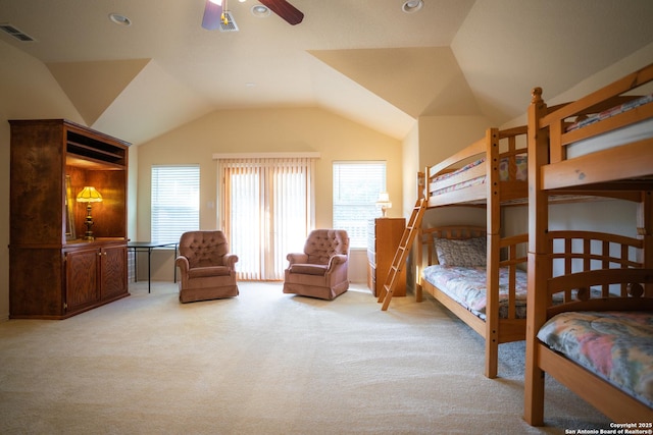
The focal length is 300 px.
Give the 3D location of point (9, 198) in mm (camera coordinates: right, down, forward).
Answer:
(-3694, -226, 3514)

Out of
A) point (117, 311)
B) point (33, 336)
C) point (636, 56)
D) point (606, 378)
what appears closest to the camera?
point (606, 378)

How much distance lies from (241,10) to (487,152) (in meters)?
2.67

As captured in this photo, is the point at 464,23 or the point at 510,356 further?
the point at 464,23

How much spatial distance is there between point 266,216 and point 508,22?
4.35m

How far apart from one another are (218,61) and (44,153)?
7.66 ft

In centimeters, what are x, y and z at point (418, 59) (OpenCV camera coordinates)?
(111, -190, 362)

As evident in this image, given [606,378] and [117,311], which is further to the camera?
[117,311]

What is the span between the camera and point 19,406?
1872mm

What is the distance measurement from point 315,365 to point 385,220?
257 centimetres

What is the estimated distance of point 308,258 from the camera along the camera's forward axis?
496 centimetres

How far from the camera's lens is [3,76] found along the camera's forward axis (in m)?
3.46

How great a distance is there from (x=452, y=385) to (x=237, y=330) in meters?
2.11

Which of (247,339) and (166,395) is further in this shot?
(247,339)

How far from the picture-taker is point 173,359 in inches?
99.6

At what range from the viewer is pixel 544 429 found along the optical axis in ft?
5.44

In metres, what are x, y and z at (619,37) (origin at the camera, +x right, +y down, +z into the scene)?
(2.28, -1.40, 2.34)

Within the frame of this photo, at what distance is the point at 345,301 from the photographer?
4305 millimetres

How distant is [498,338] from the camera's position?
219 cm

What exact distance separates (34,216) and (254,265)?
310 centimetres

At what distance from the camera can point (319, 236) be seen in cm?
504

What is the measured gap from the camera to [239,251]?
566 centimetres

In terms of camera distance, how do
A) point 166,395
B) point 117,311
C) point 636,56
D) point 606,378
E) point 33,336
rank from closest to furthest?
1. point 606,378
2. point 166,395
3. point 636,56
4. point 33,336
5. point 117,311
